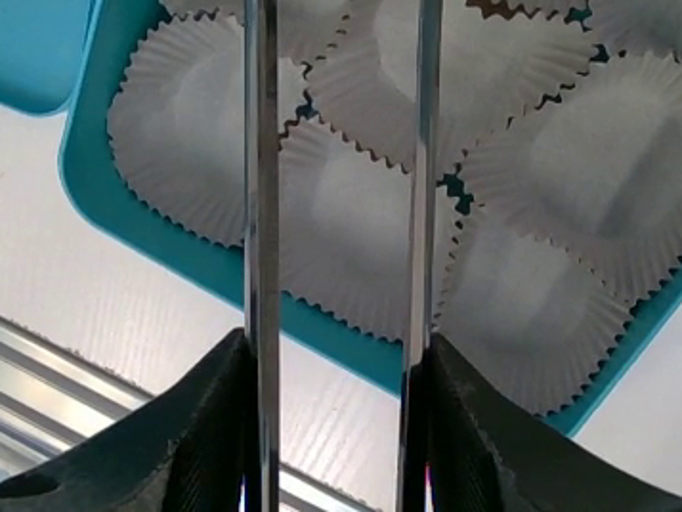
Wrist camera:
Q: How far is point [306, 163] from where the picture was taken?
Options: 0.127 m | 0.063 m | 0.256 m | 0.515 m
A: 0.256 m
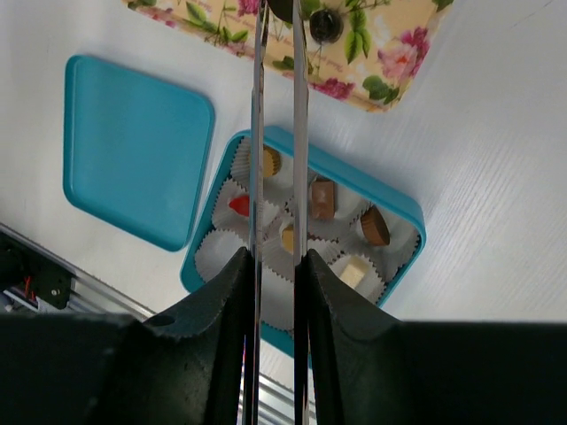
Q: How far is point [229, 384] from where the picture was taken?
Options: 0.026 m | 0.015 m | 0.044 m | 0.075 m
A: 0.075 m
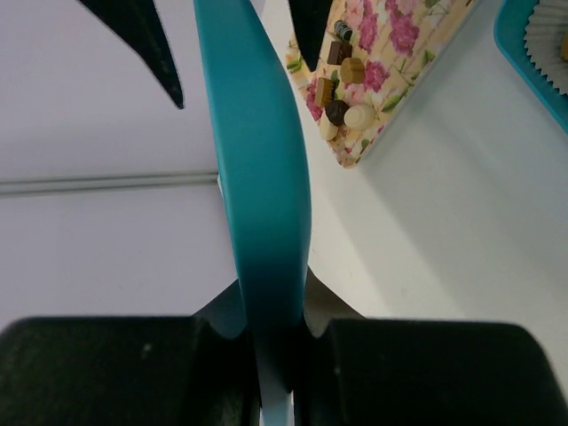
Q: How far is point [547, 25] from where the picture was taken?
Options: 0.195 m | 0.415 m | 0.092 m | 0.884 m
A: 0.195 m
